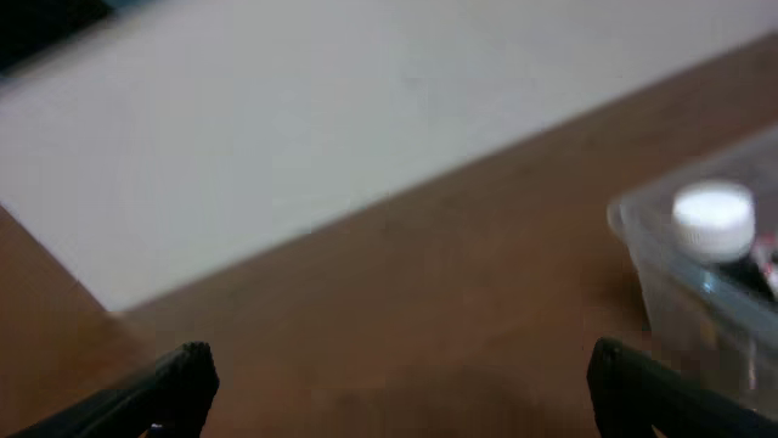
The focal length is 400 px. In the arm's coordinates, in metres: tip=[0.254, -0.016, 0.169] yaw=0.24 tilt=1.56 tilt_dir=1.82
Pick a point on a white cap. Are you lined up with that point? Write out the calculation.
White cap: at (714, 223)
Going straight down, the gripper lands: below the picture
Gap right in the picture ≈ 0.131 m
Gap up in the picture ≈ 0.085 m
Picture right, in the arm's axes = (cos(yaw), sin(yaw)) = (cos(0.24), sin(0.24)) = (0.971, 0.238)
Picture up, in the arm's axes = (-sin(yaw), cos(yaw)) = (-0.238, 0.971)
Move = gap right × picture right + gap up × picture up = 0.131 × (0.971, 0.238) + 0.085 × (-0.238, 0.971) = (0.107, 0.114) m
Target = tip + move = (0.254, -0.016) + (0.107, 0.114) = (0.361, 0.098) m
Length of the move = √(0.107² + 0.114²) = 0.156 m
Lined up (within 0.02 m)? 0.156 ≥ 0.02, so no
